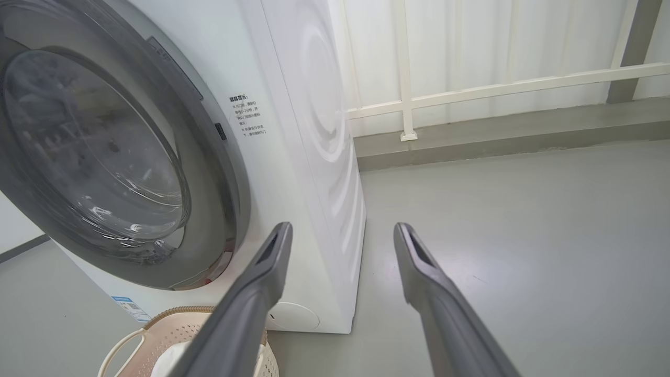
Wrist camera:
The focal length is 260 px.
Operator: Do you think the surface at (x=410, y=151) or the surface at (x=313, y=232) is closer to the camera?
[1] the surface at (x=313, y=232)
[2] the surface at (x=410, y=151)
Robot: [1]
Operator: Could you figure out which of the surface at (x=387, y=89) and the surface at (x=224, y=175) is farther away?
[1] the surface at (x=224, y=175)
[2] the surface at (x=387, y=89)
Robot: [2]
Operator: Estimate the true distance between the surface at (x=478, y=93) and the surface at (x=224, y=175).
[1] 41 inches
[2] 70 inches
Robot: [1]
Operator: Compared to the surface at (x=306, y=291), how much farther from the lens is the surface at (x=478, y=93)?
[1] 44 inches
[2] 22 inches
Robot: [2]
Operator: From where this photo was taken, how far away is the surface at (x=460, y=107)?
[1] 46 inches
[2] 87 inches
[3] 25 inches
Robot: [1]
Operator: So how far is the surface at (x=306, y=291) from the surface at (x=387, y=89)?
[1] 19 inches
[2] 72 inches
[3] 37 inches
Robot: [3]
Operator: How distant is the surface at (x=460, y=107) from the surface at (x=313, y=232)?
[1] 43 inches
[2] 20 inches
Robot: [1]
